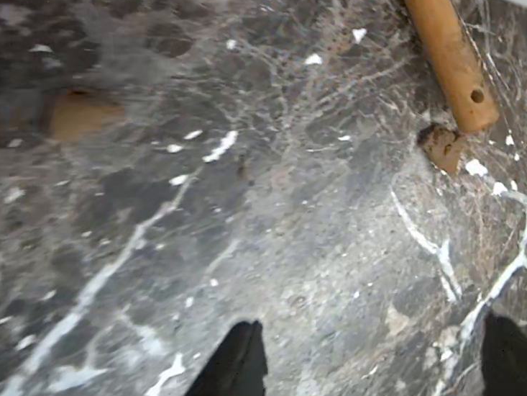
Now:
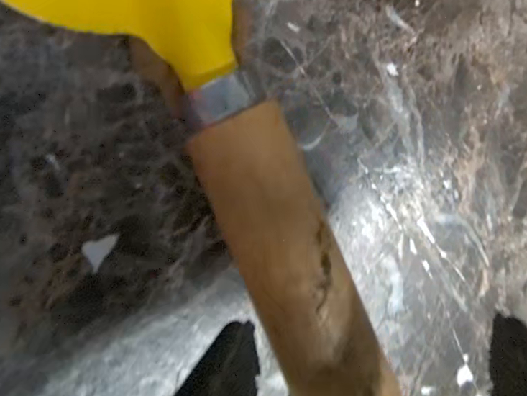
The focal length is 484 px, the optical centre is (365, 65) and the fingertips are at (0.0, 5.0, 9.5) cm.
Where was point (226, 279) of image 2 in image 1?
[405, 60]
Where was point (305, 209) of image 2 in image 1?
[453, 13]
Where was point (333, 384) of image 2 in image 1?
[467, 77]
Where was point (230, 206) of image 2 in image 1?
[426, 5]
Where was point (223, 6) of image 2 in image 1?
out of view
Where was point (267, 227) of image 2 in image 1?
[440, 14]
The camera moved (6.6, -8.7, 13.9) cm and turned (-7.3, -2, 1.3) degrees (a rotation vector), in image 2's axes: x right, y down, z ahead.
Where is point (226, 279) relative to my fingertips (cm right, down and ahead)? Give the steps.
In image 1: (405, 60)
Lens distortion: small
Corrected for the turn = (405, 60) rotated by (7.3, 2, -1.3) degrees = (422, -3)
Shift in y = -3 − 279 = -282 px
Pixels from centre = -3 − 65 = -68 px
Depth = (focal length × move down − pixels from centre × move ahead) ÷ shift = (484 × (-8.7) − (-68) × 13.9) ÷ (-282) = (-4210.8 − (-945.2)) ÷ (-282) = -3265.6 ÷ (-282) = 11.6 cm
Right of the camera ≈ -3.3 cm
Down from the camera ≈ 4.8 cm
Offset = (right, down, depth) − fingertips = (-3.3, 4.8, 11.6) − (0.0, 5.0, 9.5) = (-3.3, -0.2, 2.1) cm
Would the fingertips close on that exact spot? no
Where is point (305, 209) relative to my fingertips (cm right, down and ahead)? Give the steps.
In image 1: (453, 13)
Lens distortion: small
Corrected for the turn = (453, 13) rotated by (7.3, 2, -1.3) degrees = (471, -53)
Shift in y = -53 − 209 = -262 px
Pixels from centre = -53 − 65 = -118 px
Depth = (focal length × move down − pixels from centre × move ahead) ÷ shift = (484 × (-8.7) − (-118) × 13.9) ÷ (-262) = (-4210.8 − (-1640.2)) ÷ (-262) = -2570.6 ÷ (-262) = 9.8 cm
Right of the camera ≈ -1.2 cm
Down from the camera ≈ 2.7 cm
Offset = (right, down, depth) − fingertips = (-1.2, 2.7, 9.8) − (0.0, 5.0, 9.5) = (-1.2, -2.3, 0.3) cm
Would the fingertips close on that exact spot? no
